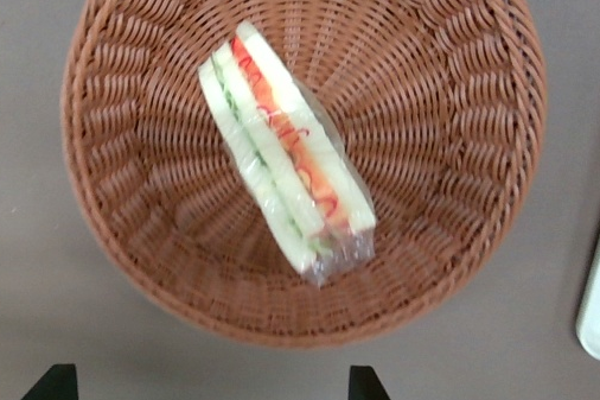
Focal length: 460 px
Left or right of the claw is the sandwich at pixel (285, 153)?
right
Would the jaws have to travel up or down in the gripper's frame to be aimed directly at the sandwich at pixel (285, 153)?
up
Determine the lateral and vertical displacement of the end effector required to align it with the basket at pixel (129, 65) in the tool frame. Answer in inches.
left 2.6, then up 5.2
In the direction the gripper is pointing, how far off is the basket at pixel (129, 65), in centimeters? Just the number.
15.9
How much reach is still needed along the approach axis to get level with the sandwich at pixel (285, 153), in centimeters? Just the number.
9.0
